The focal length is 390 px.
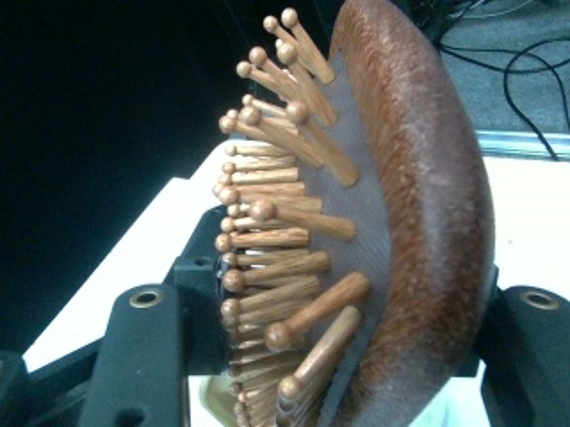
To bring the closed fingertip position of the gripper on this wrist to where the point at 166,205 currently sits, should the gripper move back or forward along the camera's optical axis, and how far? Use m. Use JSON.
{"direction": "forward", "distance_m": 0.360}

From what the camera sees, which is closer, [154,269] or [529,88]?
[154,269]

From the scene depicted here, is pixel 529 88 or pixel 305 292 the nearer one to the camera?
pixel 305 292

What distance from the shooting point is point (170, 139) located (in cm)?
126.0

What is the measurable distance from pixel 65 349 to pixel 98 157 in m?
0.83

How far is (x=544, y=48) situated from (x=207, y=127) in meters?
1.14

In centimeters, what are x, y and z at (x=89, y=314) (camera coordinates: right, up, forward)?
(-20.6, -10.6, 40.4)

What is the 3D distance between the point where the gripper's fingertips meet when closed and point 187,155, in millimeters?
1277

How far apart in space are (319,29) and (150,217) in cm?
109.0

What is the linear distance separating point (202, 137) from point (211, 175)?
3.037 feet

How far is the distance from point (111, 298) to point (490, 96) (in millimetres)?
1257

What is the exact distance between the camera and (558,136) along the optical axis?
1.03m

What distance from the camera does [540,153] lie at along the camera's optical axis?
1.03 m

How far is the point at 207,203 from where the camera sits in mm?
438

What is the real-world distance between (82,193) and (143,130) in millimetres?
260

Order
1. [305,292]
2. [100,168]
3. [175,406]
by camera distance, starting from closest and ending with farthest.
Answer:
[175,406] < [305,292] < [100,168]

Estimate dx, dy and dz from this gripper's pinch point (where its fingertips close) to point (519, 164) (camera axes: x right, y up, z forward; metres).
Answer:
(0.187, 0.047, 0.210)

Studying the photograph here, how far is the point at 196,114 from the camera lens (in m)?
1.32

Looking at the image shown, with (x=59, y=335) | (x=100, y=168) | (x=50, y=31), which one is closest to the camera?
(x=59, y=335)

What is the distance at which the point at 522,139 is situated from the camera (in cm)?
107.8

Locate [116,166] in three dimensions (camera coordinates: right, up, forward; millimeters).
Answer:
(-501, 141, 1141)

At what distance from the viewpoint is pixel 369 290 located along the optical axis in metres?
0.07

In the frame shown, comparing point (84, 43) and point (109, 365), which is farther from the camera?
point (84, 43)

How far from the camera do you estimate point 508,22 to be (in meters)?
1.42

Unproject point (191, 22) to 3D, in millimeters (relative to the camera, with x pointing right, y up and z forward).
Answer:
(-296, 607, 1215)

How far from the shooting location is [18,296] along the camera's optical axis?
1.01 m

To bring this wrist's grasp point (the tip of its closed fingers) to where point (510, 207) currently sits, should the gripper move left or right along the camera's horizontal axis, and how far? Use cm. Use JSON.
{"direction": "right", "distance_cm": 16.7}
